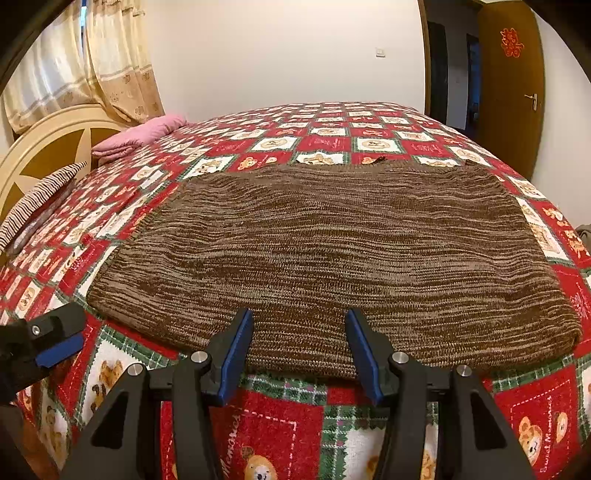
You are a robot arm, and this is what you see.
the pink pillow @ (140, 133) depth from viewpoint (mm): 907
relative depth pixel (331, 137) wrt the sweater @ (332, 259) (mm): 265
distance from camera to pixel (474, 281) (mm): 111
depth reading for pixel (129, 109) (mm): 1086
